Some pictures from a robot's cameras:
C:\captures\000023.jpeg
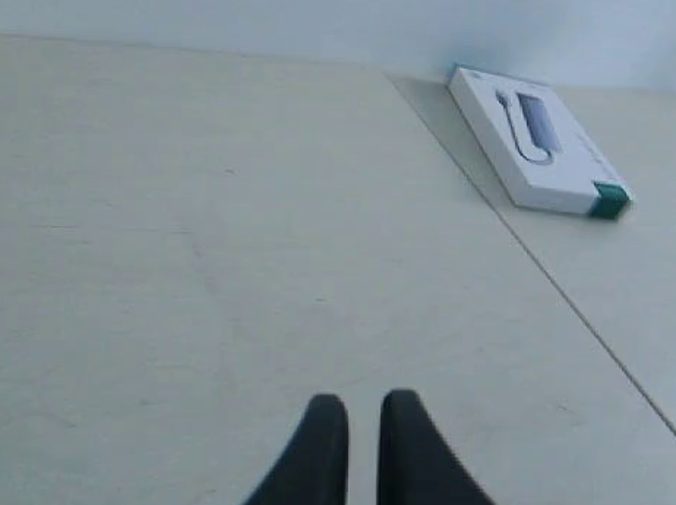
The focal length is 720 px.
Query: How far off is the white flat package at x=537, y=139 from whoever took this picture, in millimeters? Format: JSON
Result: {"result_mm": 632}
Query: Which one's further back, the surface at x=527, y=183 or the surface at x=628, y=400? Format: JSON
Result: {"result": "surface at x=527, y=183"}
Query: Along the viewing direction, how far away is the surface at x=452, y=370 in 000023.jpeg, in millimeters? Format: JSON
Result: {"result_mm": 422}
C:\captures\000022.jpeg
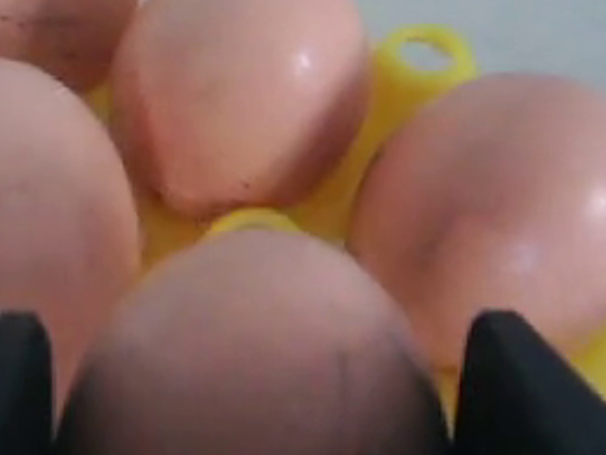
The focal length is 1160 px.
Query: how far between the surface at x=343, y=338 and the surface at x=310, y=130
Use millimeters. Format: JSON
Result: {"result_mm": 75}
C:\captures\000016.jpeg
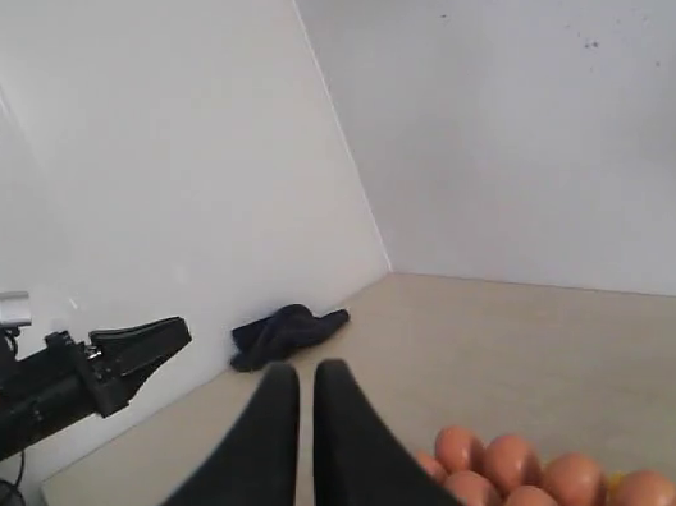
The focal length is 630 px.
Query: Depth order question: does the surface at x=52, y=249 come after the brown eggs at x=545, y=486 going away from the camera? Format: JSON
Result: {"result": true}
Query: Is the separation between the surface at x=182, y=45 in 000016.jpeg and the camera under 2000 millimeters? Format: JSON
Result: {"result": true}
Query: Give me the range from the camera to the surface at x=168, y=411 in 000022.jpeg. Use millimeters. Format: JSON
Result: {"result_mm": 102}
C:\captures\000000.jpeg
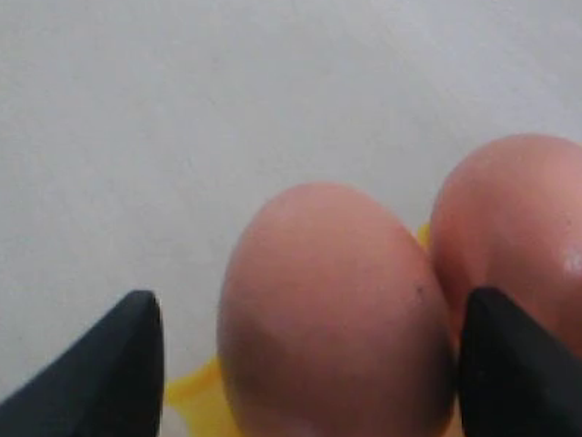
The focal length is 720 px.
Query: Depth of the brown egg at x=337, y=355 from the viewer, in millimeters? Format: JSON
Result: {"result_mm": 103}
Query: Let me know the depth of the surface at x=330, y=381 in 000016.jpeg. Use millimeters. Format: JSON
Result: {"result_mm": 107}
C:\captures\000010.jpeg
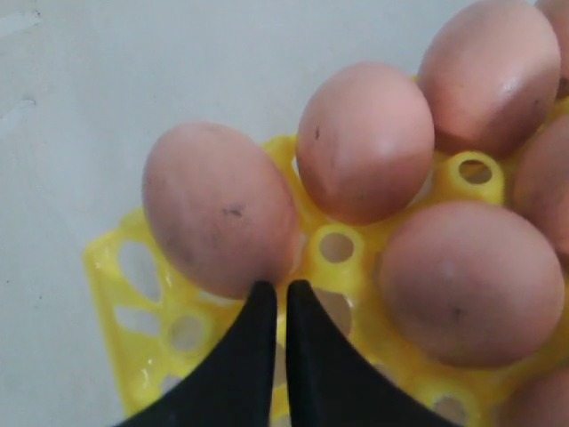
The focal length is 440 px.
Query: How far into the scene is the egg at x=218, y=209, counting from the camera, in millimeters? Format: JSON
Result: {"result_mm": 113}
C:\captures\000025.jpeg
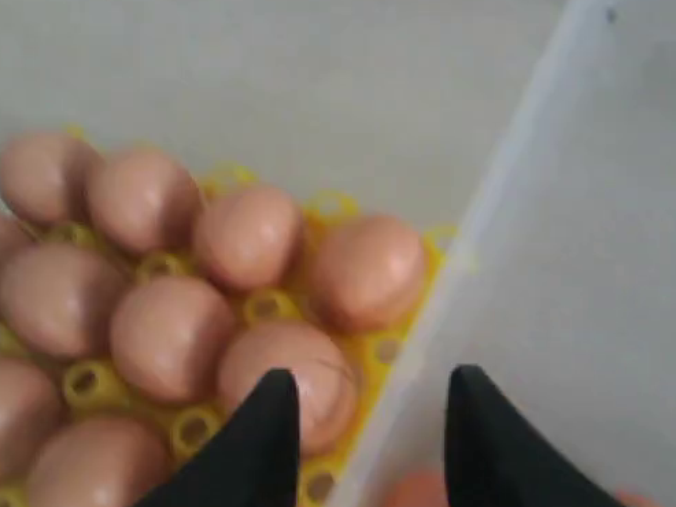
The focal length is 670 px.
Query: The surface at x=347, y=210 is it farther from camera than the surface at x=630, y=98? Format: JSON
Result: {"result": false}
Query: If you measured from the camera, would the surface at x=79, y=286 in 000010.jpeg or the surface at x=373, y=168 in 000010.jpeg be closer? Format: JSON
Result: {"result": "surface at x=373, y=168 in 000010.jpeg"}
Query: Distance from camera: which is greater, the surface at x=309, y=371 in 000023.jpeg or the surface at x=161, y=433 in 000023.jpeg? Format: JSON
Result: {"result": "surface at x=309, y=371 in 000023.jpeg"}
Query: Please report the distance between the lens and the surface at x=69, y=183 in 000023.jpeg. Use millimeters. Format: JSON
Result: {"result_mm": 445}
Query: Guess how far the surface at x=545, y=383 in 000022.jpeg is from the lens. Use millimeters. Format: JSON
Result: {"result_mm": 103}
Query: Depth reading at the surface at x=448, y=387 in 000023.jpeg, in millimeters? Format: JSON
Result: {"result_mm": 410}
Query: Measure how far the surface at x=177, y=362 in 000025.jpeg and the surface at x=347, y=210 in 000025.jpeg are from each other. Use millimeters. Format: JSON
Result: {"result_mm": 86}
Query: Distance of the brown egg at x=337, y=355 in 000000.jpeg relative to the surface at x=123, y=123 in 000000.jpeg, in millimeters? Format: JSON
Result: {"result_mm": 168}
